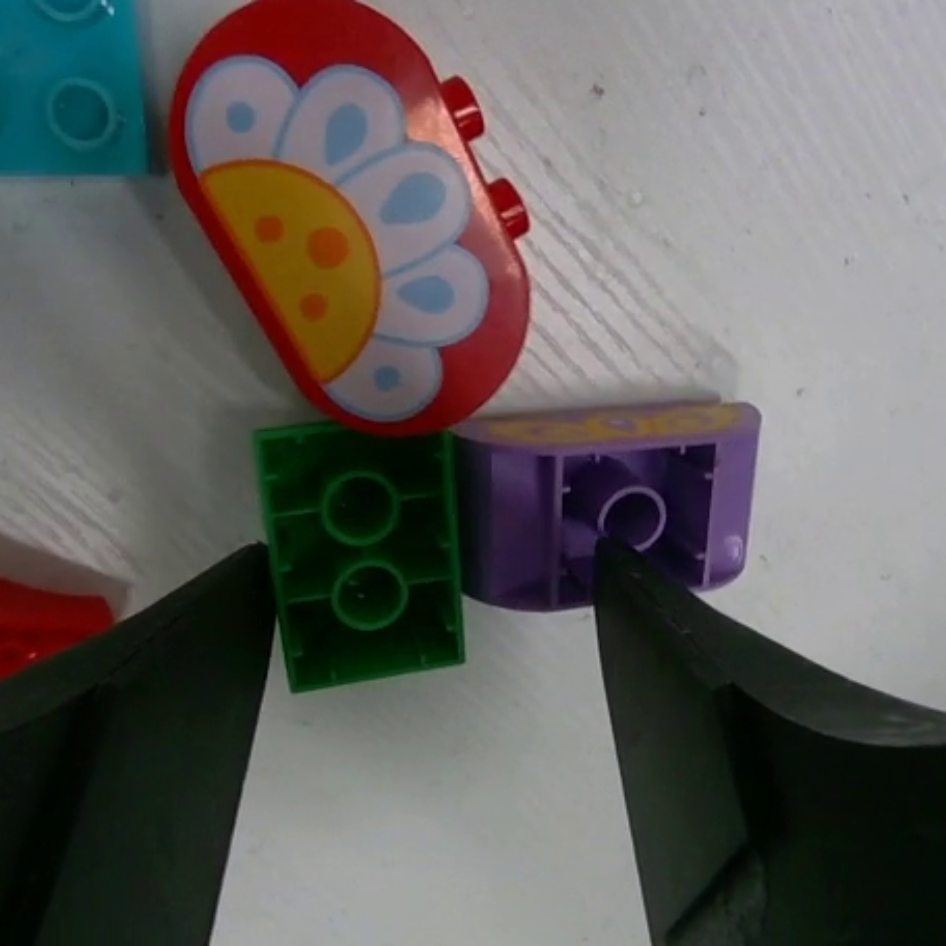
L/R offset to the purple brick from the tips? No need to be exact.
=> 4 cm to the right
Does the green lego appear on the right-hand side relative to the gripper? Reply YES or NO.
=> NO
